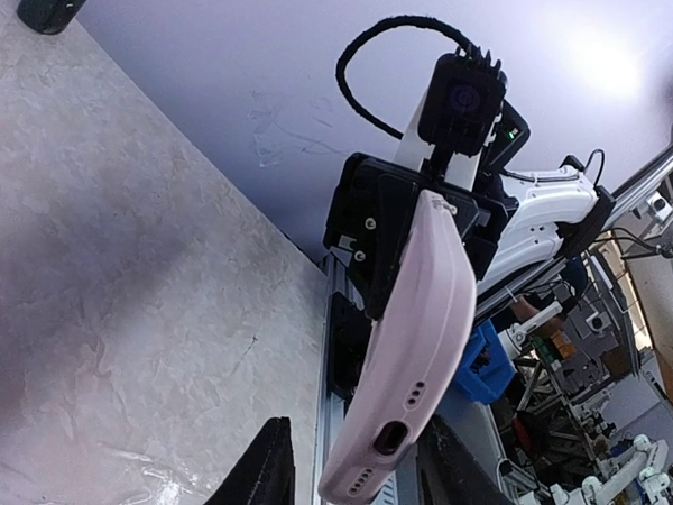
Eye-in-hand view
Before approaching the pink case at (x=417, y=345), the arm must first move 1.2 cm right and 3.5 cm up.
